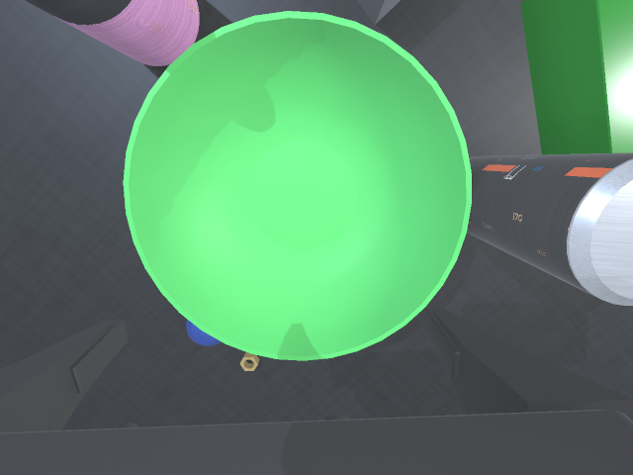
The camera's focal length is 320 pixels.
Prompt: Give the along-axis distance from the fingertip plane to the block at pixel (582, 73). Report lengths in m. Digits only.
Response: 0.098

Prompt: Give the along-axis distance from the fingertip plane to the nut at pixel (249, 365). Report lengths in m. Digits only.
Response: 0.127

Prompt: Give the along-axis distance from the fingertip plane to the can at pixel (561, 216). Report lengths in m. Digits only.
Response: 0.013

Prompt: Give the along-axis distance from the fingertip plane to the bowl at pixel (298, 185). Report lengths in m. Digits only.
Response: 0.136

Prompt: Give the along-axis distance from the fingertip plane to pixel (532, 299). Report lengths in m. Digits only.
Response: 0.128

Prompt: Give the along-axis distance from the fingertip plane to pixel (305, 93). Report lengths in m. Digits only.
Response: 0.128

